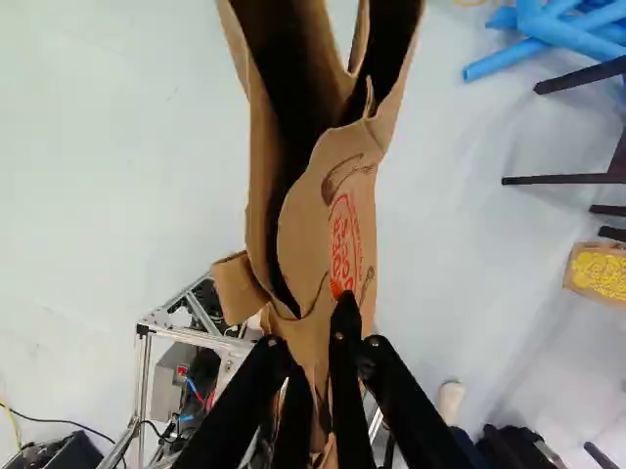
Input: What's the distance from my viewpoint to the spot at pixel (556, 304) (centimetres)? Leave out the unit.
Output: 109.1
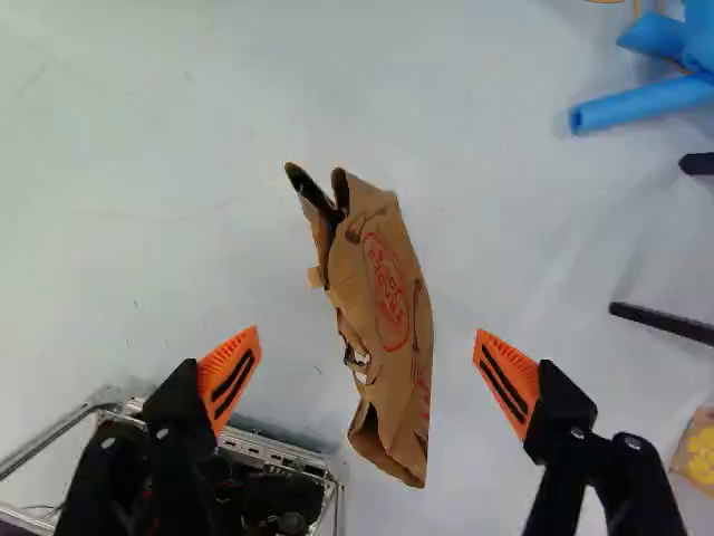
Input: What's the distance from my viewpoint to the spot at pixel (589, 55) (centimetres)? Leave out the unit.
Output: 52.0
